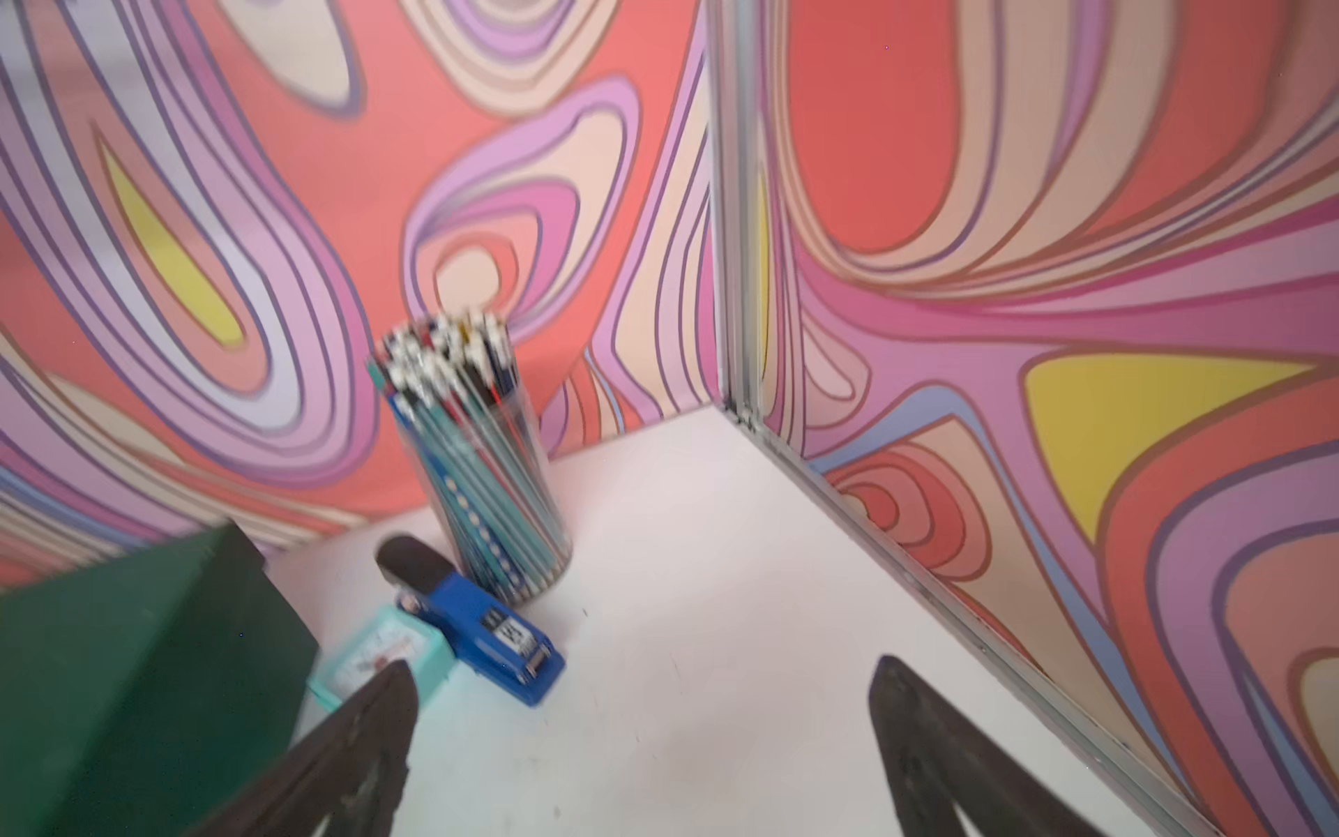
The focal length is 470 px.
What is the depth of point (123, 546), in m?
0.415
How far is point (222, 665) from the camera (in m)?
0.250
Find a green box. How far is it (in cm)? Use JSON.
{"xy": [155, 652], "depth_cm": 20.9}
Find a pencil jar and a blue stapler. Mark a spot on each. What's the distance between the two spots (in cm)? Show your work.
Pencil jar: pixel (443, 364), depth ≈ 25.8 cm
Blue stapler: pixel (495, 640), depth ≈ 27.7 cm
Gap in the image plane ≈ 15.1 cm
Depth gap = 27.7 − 25.8 = 1.9 cm
Straight-line distance = √(gap in the image plane² + depth gap²) = √(15.1² + 1.9²) = 15.2 cm
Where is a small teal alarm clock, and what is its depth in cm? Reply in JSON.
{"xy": [397, 637], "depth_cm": 29.1}
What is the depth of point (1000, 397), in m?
0.262
